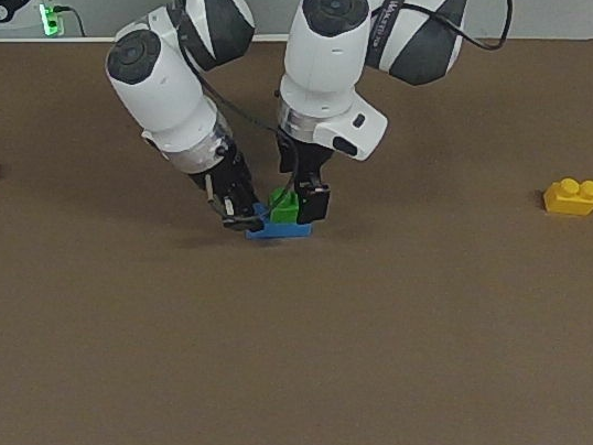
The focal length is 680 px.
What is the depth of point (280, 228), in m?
0.999
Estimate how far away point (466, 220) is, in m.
1.023
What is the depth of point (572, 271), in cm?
97.6
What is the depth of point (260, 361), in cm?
89.6
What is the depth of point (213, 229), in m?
1.014
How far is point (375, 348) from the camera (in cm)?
91.0
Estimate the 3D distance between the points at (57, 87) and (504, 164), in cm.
75.2
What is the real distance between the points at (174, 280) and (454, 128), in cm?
53.6
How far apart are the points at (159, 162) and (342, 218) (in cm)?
30.0
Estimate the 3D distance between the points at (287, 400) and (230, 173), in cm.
29.9
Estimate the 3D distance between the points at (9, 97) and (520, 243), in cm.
84.9
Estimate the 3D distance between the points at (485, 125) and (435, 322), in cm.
37.9
